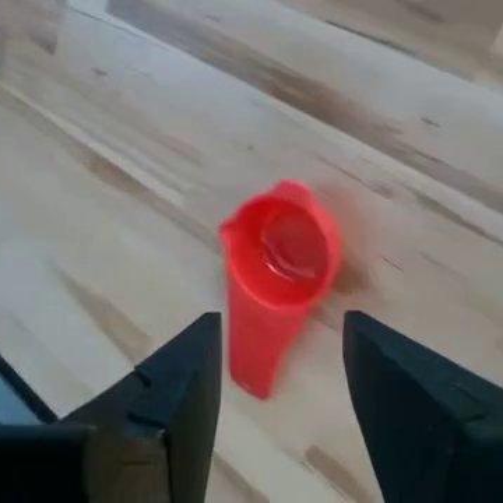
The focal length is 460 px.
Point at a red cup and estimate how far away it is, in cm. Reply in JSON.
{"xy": [281, 231], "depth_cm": 24.7}
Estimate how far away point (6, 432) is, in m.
0.035
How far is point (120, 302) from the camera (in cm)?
33.4
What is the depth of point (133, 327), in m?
0.332
